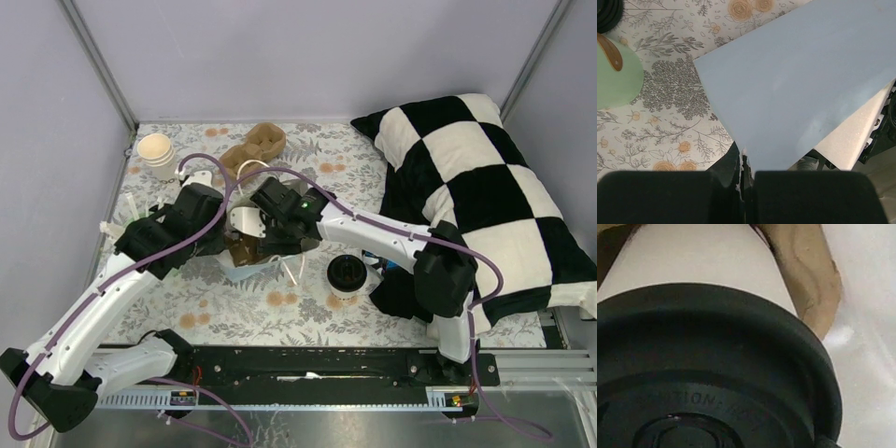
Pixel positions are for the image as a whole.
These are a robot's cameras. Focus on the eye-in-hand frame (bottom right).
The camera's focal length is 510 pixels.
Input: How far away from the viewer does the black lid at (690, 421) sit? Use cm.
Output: Roughly 12.5 cm.
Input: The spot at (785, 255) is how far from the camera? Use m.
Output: Roughly 0.267 m.
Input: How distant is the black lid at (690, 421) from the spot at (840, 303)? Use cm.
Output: Roughly 19.6 cm.
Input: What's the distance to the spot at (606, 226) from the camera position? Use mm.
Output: Roughly 204 mm.
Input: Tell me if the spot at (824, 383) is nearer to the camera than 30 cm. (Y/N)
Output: Y.
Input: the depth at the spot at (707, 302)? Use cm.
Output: Roughly 12.5 cm.
